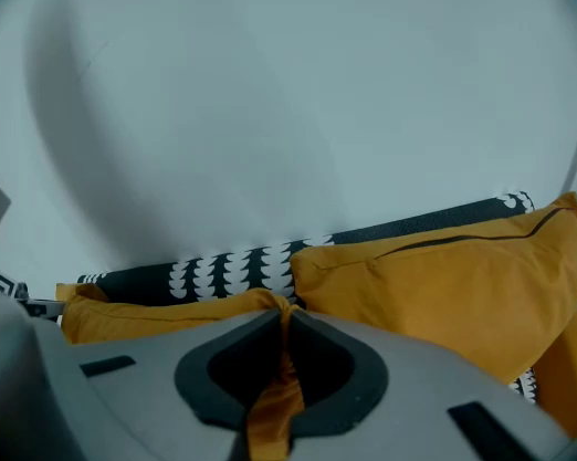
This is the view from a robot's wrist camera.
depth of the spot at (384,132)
The spot at (384,132) appears at a camera distance of 15.8 cm.
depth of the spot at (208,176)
The spot at (208,176) appears at a camera distance of 19.3 cm.
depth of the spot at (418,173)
The spot at (418,173) appears at a camera distance of 18.6 cm.
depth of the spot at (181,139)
The spot at (181,139) appears at a camera distance of 16.1 cm.
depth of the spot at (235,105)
The spot at (235,105) appears at a camera distance of 14.3 cm.
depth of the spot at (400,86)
The spot at (400,86) appears at a camera distance of 12.3 cm.
